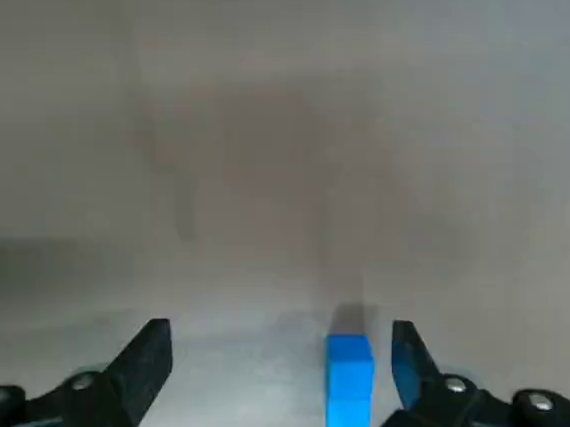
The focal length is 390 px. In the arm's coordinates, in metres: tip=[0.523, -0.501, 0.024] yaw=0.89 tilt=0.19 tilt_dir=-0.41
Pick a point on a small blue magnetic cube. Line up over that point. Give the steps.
Small blue magnetic cube: at (348, 359)
Going straight down, the gripper lands at: (285, 297)
Error right in the picture ≈ 0.028 m
Error up in the picture ≈ -0.020 m
Picture right, in the arm's axes = (cos(yaw), sin(yaw)) = (cos(0.89), sin(0.89)) = (0.629, 0.777)
Picture up, in the arm's axes = (-sin(yaw), cos(yaw)) = (-0.777, 0.629)
Move = error right × picture right + error up × picture up = 0.028 × (0.629, 0.777) + (-0.020) × (-0.777, 0.629) = (0.033, 0.009) m
New position = tip + move = (0.523, -0.501) + (0.033, 0.009) = (0.556, -0.492) m
Length of the move = √(0.033² + 0.009²) = 0.034 m
Already lined up (within 0.02 m)? 0.034 ≥ 0.02, so no
